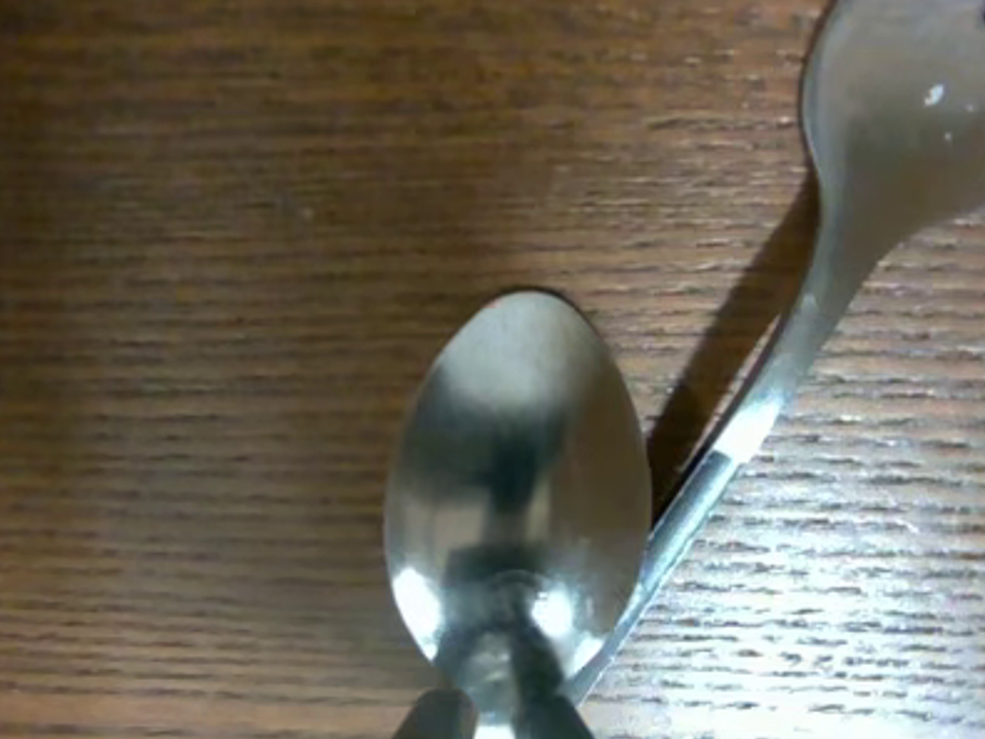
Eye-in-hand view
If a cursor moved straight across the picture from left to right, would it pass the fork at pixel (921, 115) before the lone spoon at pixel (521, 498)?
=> no
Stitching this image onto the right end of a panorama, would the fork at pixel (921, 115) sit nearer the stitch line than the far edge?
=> no
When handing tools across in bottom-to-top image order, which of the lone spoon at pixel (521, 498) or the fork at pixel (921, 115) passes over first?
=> the lone spoon
